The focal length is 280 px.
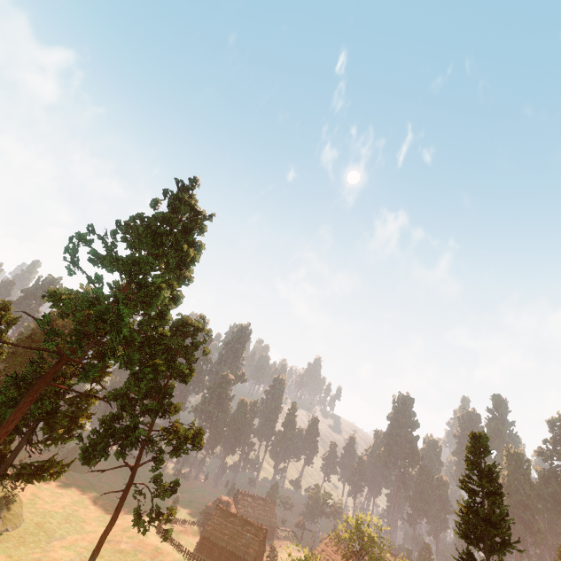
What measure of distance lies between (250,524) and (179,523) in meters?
17.1

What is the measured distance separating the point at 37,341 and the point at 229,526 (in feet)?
179

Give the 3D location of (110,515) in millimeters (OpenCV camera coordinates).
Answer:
(-34485, 47408, 57596)

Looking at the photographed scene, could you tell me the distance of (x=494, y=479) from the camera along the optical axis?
27601mm

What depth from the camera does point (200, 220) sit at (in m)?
36.2

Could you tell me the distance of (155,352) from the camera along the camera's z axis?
27.8 meters

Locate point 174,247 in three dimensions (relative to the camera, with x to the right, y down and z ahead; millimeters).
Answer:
(-11240, -3511, 29839)

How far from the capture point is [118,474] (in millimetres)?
80176

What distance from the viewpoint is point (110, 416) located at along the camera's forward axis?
2604 centimetres

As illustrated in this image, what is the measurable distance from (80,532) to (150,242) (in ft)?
181

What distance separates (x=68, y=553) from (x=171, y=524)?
28.7m

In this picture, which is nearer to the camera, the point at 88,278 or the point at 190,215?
the point at 88,278

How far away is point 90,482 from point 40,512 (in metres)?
23.0

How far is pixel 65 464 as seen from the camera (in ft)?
102

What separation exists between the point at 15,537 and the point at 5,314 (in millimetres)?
34822

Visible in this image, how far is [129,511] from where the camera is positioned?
6287cm

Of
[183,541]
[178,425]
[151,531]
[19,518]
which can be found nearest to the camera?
[178,425]

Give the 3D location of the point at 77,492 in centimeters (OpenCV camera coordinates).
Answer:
(-4390, 4563, 6143)

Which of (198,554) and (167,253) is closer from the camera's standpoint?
(167,253)

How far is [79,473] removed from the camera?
7231 cm

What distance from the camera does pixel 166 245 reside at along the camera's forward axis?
102 feet

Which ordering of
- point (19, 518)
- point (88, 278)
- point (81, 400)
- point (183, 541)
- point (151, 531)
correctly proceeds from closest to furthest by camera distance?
point (88, 278)
point (81, 400)
point (19, 518)
point (151, 531)
point (183, 541)

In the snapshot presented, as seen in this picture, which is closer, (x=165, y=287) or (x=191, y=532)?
(x=165, y=287)
